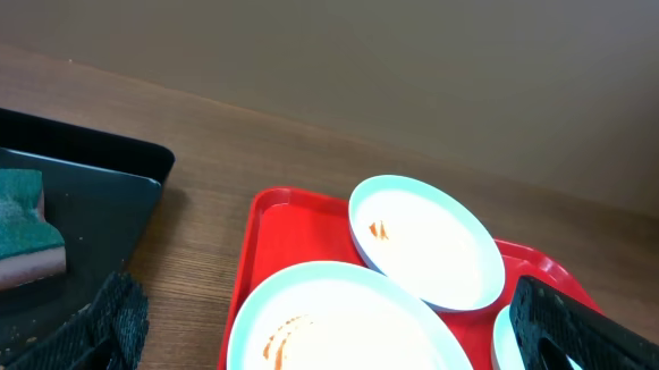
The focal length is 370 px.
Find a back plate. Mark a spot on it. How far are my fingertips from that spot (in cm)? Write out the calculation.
Where the fingertips would meet: at (325, 297), depth ~ 9.5 cm
Back plate: at (424, 239), depth ~ 43.6 cm
Ahead = object depth - fingertip depth = 43.6 - 9.5 = 34.1 cm
Right of the fingertips ~ 11.4 cm
Down from the fingertips ~ 5.3 cm
Total distance = sqrt(ahead**2 + right**2 + down**2) = sqrt(34.1**2 + 11.4**2 + 5.3**2) = 36.3 cm
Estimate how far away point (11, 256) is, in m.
0.227
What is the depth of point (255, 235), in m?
0.353
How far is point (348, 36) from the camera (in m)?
0.554
